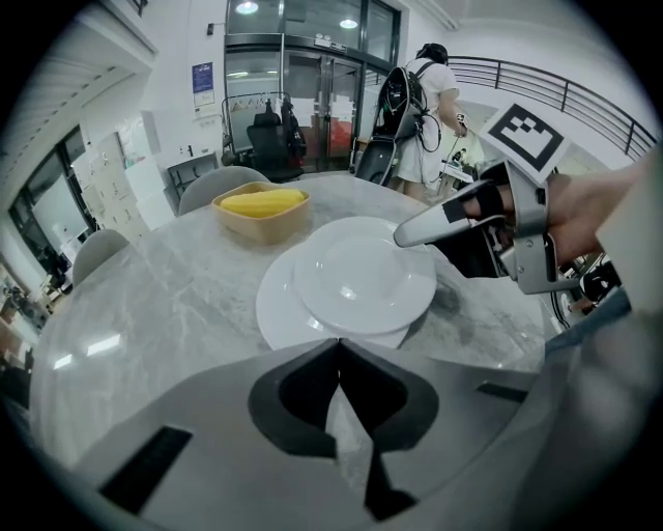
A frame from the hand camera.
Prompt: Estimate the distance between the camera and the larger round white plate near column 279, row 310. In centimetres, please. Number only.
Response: 14.1

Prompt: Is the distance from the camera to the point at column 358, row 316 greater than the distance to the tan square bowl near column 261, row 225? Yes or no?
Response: no

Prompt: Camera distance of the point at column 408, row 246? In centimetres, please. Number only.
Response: 15.8

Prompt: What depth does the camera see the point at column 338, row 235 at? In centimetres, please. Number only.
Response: 16.4

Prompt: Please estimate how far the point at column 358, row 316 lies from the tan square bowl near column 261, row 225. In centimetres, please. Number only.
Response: 16.3

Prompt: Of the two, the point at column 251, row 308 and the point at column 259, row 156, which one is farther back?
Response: point at column 259, row 156

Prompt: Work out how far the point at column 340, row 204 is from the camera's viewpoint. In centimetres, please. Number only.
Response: 32.7

